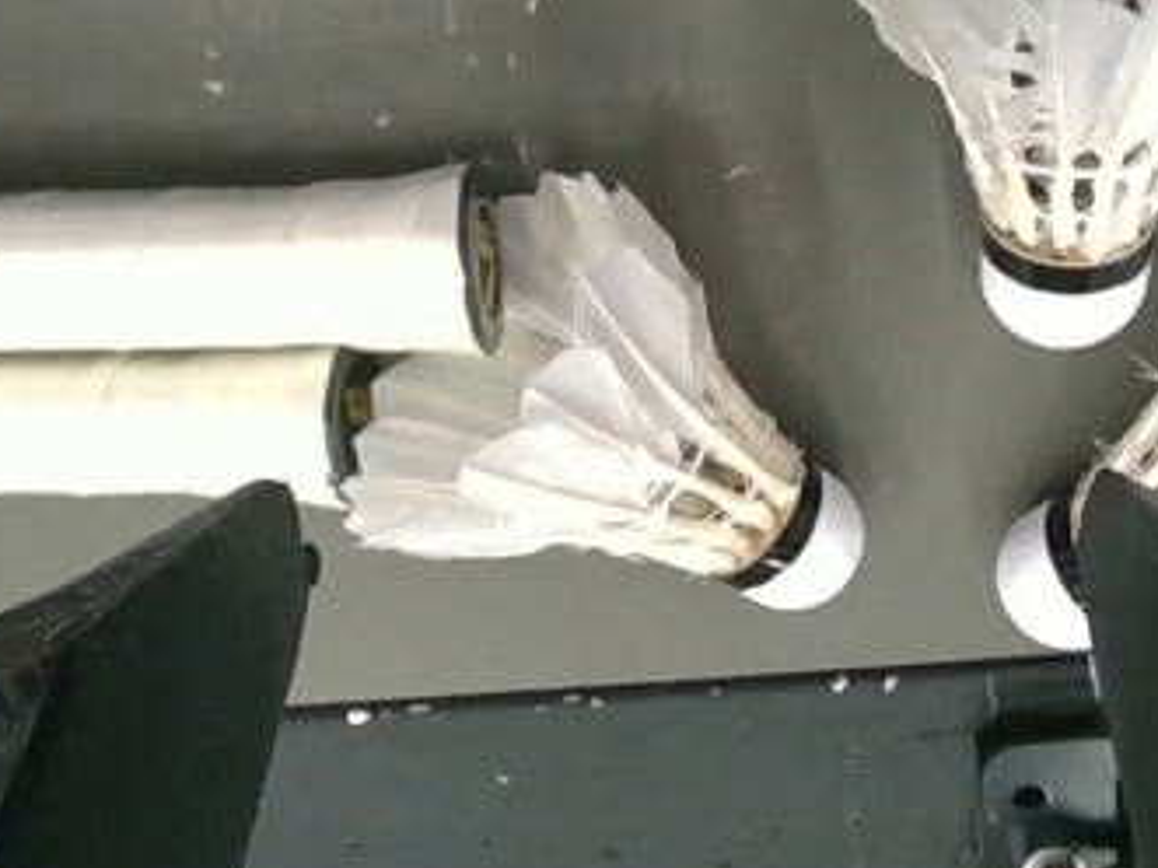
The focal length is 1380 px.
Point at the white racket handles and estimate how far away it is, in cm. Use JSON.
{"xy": [33, 253], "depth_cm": 21.8}
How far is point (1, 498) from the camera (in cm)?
27.0
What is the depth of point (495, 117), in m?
0.227
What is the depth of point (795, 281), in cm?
23.7
